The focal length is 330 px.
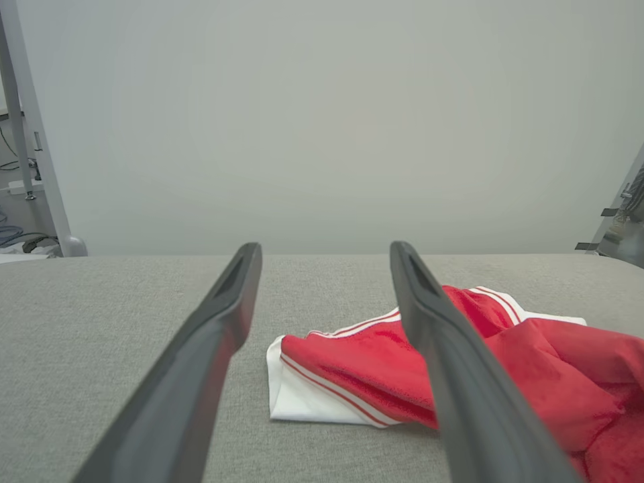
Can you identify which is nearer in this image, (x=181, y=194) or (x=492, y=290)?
(x=492, y=290)

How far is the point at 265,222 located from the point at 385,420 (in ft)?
1.628

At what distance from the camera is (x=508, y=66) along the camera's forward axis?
0.575 meters

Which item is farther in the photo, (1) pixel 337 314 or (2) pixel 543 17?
(2) pixel 543 17

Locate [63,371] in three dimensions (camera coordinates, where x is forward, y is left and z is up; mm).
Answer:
(262, 215, -109)

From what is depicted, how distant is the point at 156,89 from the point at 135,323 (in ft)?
1.363

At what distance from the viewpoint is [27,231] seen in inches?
43.68

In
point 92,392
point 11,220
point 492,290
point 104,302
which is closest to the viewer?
point 92,392

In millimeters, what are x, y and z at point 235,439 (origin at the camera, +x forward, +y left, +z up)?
(233, 62, -141)

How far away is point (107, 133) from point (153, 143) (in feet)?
0.262

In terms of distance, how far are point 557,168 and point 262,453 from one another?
0.774 metres

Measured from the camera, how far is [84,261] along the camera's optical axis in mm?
420

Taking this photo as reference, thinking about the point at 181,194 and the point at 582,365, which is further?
the point at 181,194

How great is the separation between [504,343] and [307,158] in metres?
0.458

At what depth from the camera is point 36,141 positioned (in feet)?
1.831

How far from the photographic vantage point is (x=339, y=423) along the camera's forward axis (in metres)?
0.253

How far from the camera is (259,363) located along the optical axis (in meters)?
0.291

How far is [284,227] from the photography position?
69.5 centimetres

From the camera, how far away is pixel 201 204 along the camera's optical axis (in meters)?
0.651

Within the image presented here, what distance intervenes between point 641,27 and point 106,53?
3.078ft

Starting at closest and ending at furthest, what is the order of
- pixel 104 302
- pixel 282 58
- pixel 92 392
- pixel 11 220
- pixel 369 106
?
pixel 92 392 < pixel 104 302 < pixel 282 58 < pixel 369 106 < pixel 11 220

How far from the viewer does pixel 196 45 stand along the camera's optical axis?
0.509 m

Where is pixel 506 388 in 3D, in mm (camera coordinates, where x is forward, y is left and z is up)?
(62, -35, -28)
